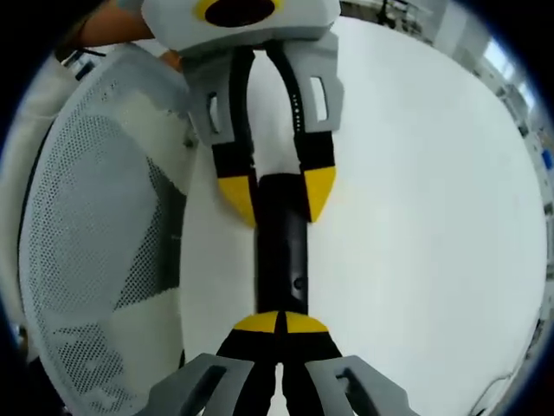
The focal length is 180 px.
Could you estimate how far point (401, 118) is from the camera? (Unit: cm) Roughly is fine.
16 centimetres.
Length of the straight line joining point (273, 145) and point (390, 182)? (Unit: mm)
120 millimetres.
